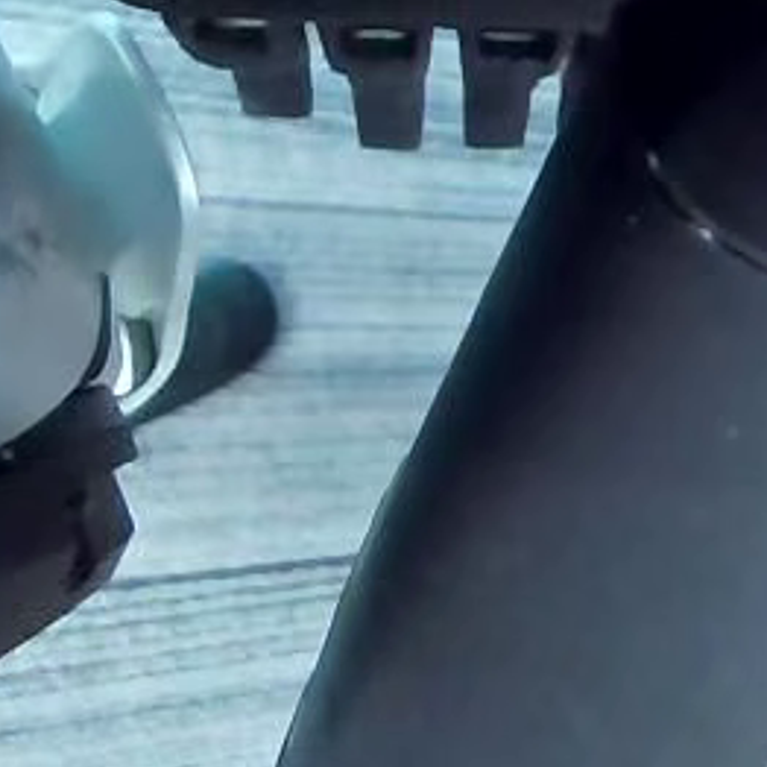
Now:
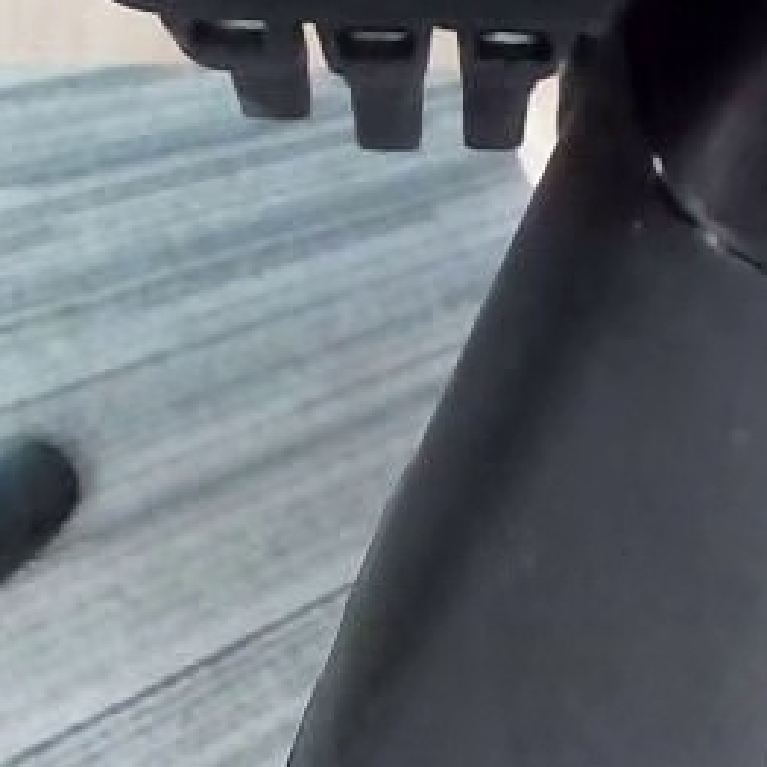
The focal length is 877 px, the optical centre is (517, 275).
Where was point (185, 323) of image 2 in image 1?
[433, 188]
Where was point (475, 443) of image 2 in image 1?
on the gripper
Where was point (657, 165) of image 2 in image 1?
on the gripper
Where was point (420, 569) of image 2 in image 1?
on the gripper
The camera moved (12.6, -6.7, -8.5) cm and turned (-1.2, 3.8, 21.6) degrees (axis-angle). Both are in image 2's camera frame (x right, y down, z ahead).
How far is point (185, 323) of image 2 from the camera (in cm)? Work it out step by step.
Match in image 1: (433, 188)
Lens distortion: small
With the camera's turn undone = (433, 188) rotated by (1.2, -3.8, -21.6) degrees = (345, 217)
Shift in x = 345 - 185 = 160 px
Pixels from centre = 345 - 517 = -172 px
Depth = (focal length * move right - pixels from centre * move ahead) / shift = (877 * 12.6 - (-172) * (-8.5)) / 160 = (11050.2 - 1462) / 160 = 9588.2 / 160 = 59.9 cm
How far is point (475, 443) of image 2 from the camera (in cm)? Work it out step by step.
Match in image 1: it moves with the camera, so can't triangulate
Estimated depth ≈ 5.7 cm
